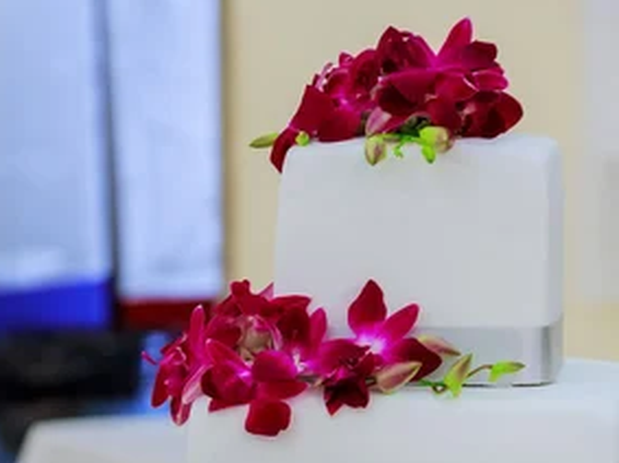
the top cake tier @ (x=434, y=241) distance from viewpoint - 1750 mm
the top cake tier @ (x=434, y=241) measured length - 162 mm
